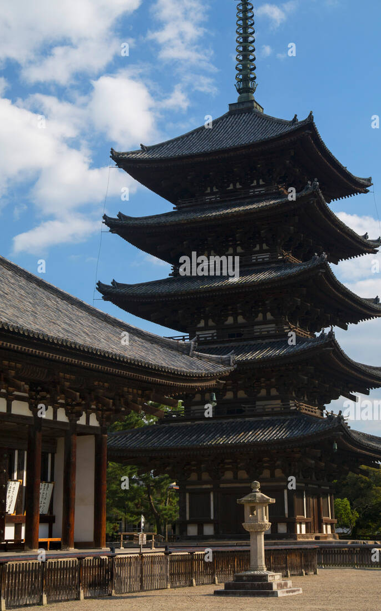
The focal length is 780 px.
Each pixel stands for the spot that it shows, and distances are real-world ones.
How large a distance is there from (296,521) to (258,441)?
4154 mm

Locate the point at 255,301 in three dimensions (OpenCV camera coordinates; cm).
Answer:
(325, -21, 3922)

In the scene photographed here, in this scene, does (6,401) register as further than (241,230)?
No

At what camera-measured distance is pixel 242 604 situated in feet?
60.9

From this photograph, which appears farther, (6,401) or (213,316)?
(213,316)

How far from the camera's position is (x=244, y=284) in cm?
3747

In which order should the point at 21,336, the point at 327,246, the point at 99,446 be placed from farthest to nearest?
the point at 327,246, the point at 99,446, the point at 21,336

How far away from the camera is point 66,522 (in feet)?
74.3

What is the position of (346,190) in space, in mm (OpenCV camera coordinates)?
(9239, -6848, 45998)

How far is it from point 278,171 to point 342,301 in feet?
25.7

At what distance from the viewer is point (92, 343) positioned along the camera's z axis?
21920mm

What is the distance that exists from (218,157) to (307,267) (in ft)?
29.0

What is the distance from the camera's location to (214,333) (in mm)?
40261

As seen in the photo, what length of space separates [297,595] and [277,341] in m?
18.2

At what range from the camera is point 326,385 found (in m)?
40.9

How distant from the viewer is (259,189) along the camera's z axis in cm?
4130

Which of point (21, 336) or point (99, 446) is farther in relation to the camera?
point (99, 446)

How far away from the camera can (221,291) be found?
126 feet

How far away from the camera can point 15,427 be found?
21.9m

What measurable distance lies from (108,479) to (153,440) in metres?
22.6

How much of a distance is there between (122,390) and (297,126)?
19.3 m

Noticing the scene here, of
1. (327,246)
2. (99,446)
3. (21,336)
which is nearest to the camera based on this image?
(21,336)

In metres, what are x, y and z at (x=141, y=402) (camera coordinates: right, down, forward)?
(-1.58, 3.16, 25.37)
